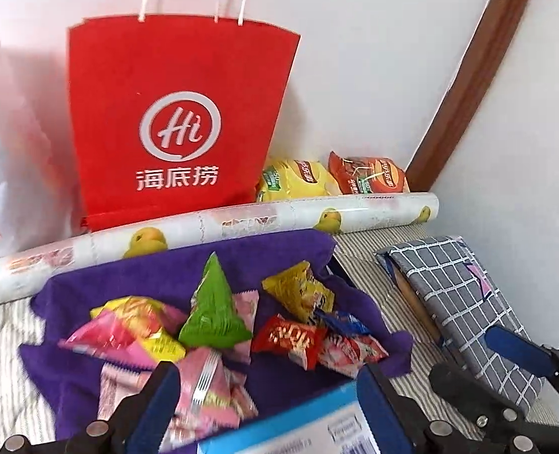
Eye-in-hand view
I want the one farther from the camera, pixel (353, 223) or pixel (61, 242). pixel (353, 223)
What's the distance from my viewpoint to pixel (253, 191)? 16.4 inches
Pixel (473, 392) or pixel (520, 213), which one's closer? pixel (473, 392)
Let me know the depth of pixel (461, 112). 22.6 inches
